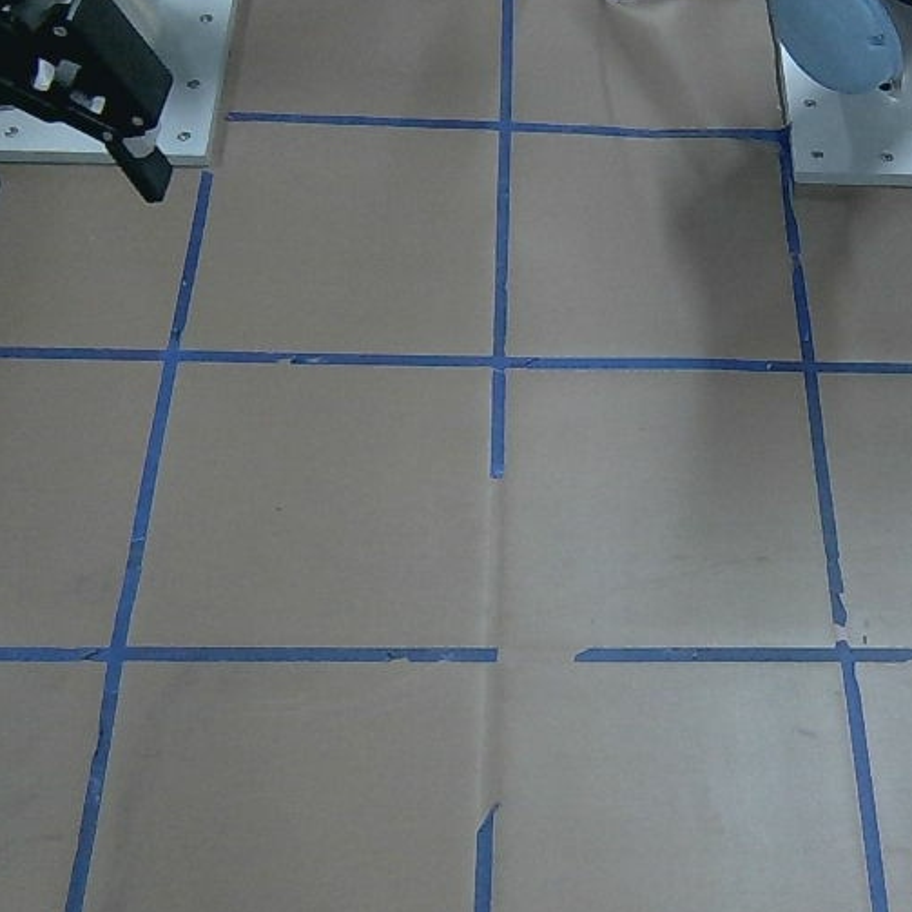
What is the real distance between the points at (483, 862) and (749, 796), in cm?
17.4
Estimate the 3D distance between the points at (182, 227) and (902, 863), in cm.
73.0
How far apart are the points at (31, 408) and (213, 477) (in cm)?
15.1
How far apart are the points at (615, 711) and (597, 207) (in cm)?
43.4
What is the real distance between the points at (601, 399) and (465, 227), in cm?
20.0
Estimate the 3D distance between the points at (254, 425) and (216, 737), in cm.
23.7
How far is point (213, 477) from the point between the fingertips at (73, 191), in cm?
35.8
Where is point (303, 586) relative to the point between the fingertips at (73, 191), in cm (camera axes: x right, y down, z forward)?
3.8, 20.9, 29.4
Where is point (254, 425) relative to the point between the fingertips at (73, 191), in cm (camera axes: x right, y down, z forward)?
-1.3, 9.5, 35.7
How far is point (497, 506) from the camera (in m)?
0.907
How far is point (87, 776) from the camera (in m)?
0.798
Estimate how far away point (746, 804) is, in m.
0.809
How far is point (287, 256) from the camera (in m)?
1.013
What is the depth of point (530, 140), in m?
1.088
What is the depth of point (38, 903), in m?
0.761
